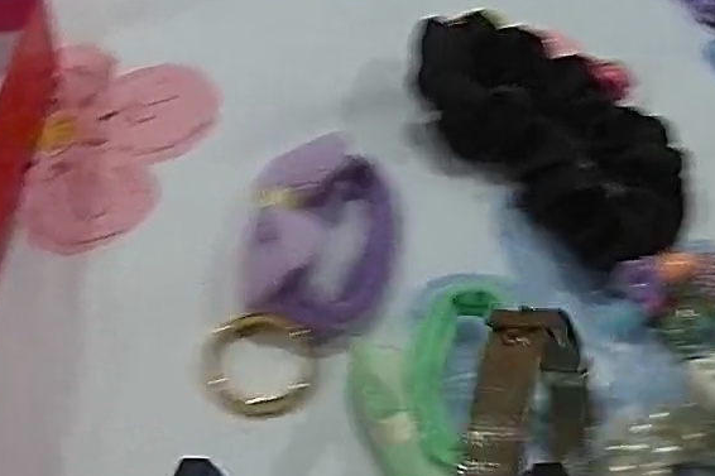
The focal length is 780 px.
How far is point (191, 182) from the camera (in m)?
0.198
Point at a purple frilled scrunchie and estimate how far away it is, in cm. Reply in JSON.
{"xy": [318, 179], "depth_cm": 18.3}
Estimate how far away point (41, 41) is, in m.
0.200
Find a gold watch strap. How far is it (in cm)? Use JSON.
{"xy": [529, 345], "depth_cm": 14.4}
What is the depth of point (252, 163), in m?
0.204
